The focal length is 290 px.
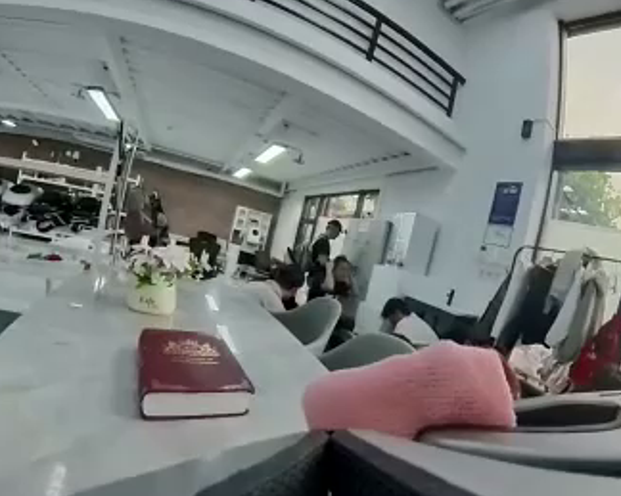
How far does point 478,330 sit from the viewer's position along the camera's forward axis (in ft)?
7.829

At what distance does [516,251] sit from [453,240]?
2.542ft

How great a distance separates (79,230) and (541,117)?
4345 millimetres

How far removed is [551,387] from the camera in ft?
6.649

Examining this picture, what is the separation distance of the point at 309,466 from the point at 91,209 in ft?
9.000

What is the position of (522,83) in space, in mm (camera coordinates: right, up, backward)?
(2355, 1957, -2675)

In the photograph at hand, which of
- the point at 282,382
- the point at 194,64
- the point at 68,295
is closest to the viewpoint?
the point at 282,382

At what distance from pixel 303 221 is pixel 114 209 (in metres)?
3.415

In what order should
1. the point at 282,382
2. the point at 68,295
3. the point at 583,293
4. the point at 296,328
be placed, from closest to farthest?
1. the point at 282,382
2. the point at 68,295
3. the point at 296,328
4. the point at 583,293

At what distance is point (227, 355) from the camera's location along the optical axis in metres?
0.489

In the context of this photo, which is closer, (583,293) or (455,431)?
(455,431)

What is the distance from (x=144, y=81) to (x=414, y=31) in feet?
11.408

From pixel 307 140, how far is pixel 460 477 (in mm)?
4838

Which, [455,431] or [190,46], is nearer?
[455,431]

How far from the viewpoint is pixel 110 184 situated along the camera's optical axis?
200.6 centimetres

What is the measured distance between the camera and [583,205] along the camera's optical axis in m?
2.234

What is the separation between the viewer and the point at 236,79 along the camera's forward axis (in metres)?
3.150

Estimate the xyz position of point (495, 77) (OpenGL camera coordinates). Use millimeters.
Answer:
(2221, 2171, -2996)

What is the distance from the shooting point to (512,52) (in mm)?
2813

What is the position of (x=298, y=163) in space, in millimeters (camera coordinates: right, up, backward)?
(-204, 1372, -4678)

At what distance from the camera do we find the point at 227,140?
16.588 feet

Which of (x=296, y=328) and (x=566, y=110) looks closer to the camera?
(x=296, y=328)

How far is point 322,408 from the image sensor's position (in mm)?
128
